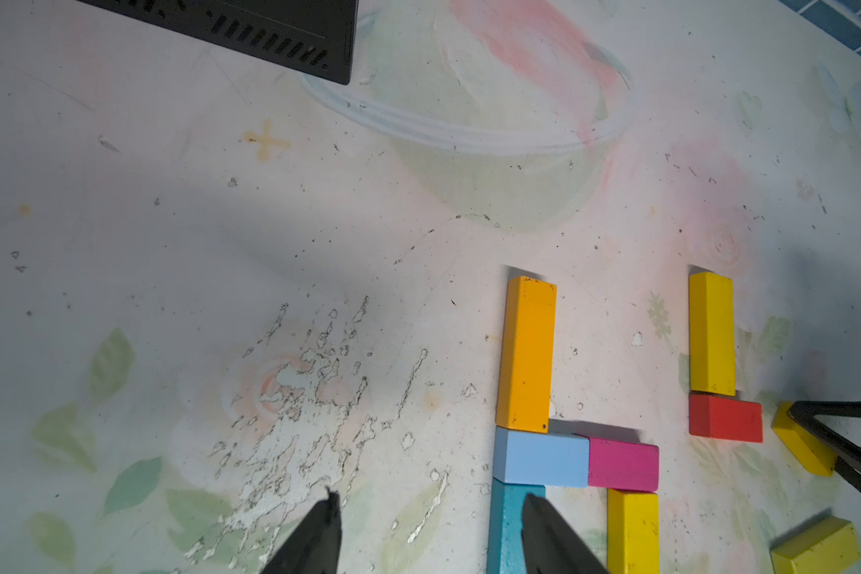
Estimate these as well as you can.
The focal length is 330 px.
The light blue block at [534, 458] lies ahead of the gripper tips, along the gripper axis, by 7.7 cm.
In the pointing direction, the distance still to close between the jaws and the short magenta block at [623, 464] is 8.9 cm.
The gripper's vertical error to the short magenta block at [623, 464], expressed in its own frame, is 9.7 cm down.
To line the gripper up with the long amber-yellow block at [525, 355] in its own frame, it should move 5.7 cm right and 2.9 cm down.
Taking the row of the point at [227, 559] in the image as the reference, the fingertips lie above it.
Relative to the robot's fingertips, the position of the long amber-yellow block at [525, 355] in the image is higher.
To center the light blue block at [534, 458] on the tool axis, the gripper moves 6.1 cm right and 7.7 cm down.
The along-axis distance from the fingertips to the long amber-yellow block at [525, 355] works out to 10.8 cm.
